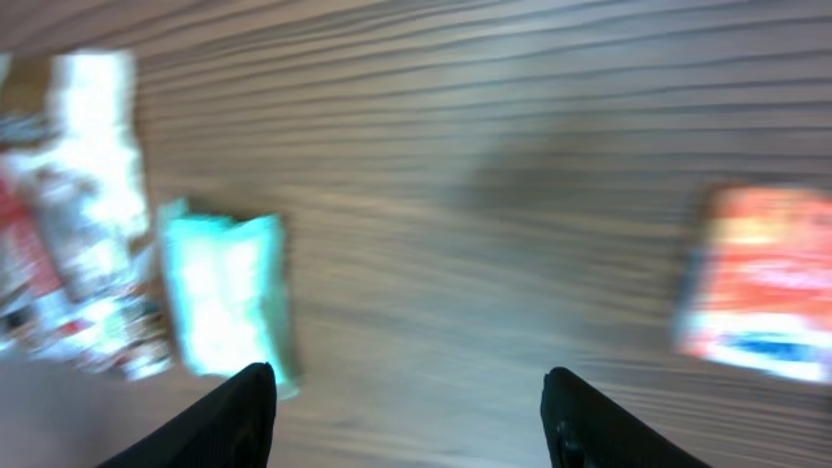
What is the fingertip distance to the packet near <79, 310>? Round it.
I'd put it at 31 centimetres.
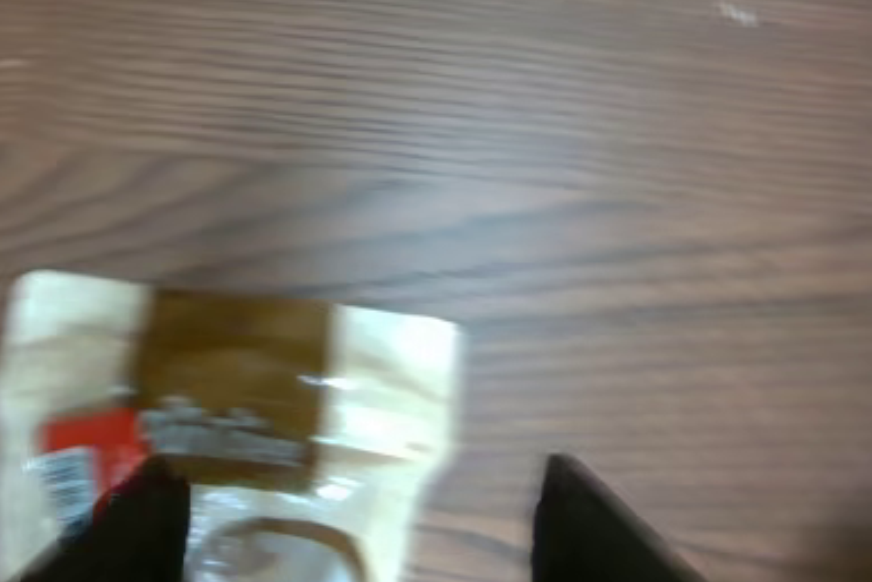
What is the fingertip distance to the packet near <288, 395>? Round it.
I'd put it at 15 centimetres.
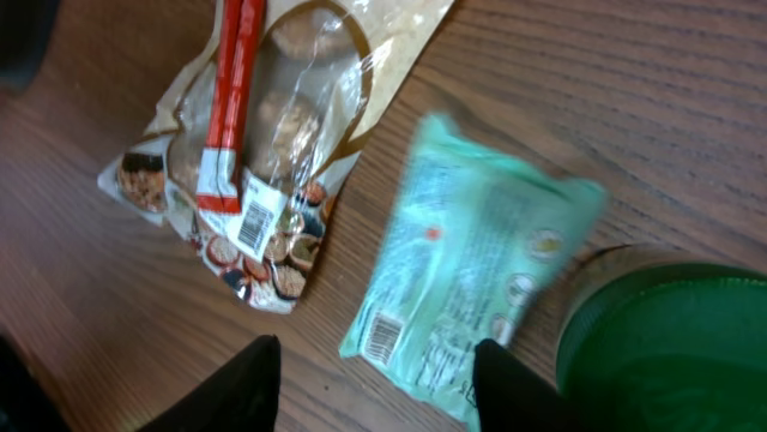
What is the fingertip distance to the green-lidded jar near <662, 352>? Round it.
I'd put it at 6 centimetres.
